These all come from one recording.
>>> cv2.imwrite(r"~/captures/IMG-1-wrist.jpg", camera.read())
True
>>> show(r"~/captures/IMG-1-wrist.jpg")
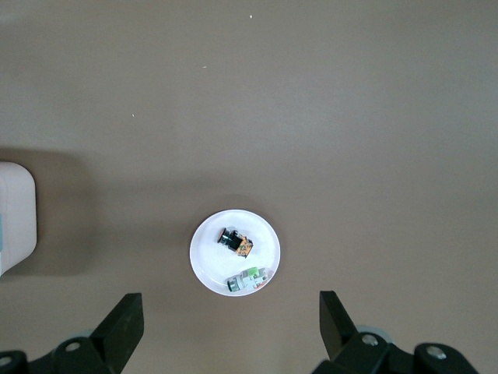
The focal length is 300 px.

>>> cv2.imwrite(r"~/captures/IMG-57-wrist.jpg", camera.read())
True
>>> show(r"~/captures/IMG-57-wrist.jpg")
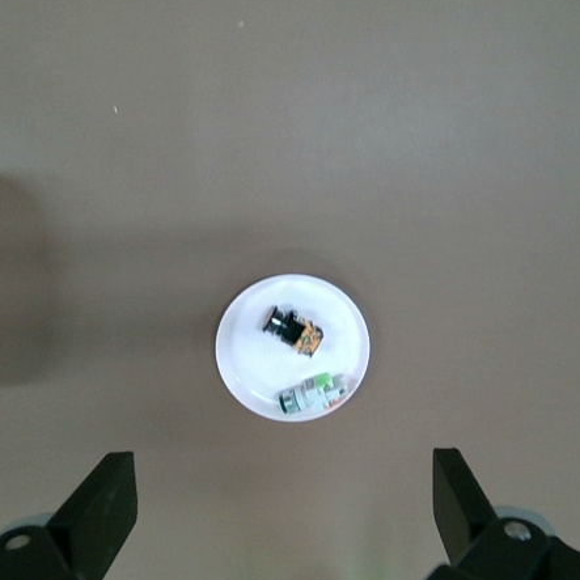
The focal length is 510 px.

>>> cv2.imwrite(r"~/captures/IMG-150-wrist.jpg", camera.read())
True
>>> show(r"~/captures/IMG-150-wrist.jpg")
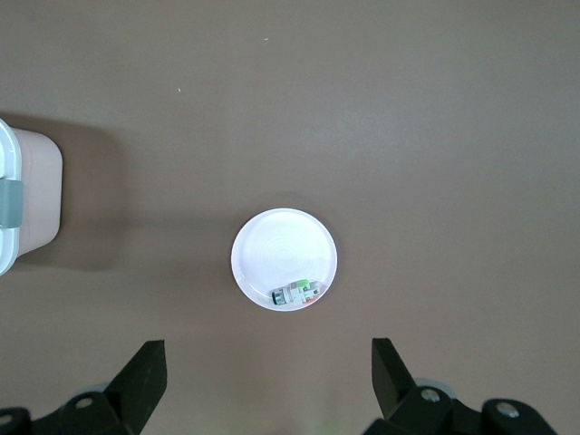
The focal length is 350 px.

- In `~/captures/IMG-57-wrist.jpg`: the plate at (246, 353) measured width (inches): 7
